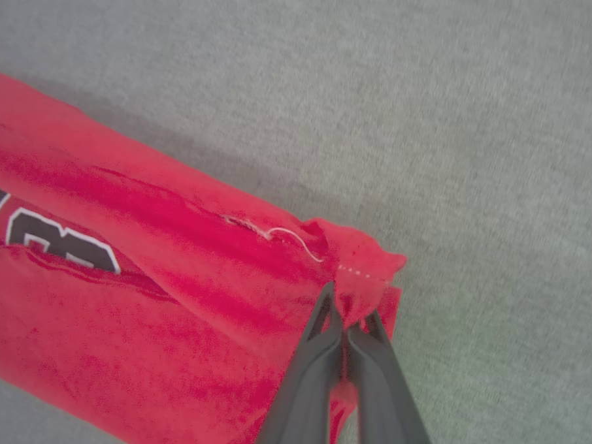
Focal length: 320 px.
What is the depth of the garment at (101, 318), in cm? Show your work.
Real size ≈ 13.8 cm
Edge pixels: (62, 408), (171, 159)
Apparent size = √((171 - 62)² + (408 - 159)²) = 272 px
Depth = focal length · real size / apparent size = 320 · 13.8 / 272 = 16.2 cm
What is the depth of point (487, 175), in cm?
16.0
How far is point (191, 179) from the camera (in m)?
0.152
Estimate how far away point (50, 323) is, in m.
0.161
